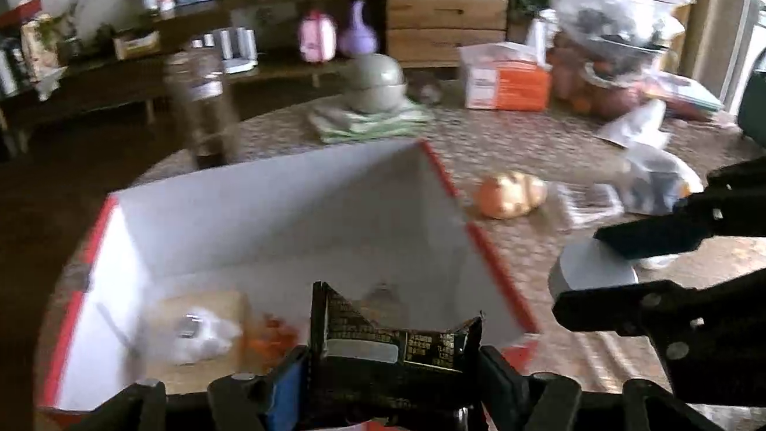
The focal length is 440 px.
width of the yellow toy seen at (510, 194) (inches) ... 1.8
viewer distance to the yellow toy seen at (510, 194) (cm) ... 42.2
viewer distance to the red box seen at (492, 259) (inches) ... 10.2
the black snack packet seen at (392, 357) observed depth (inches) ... 5.2
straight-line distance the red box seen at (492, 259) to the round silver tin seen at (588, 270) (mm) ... 90
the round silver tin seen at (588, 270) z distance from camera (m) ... 0.173
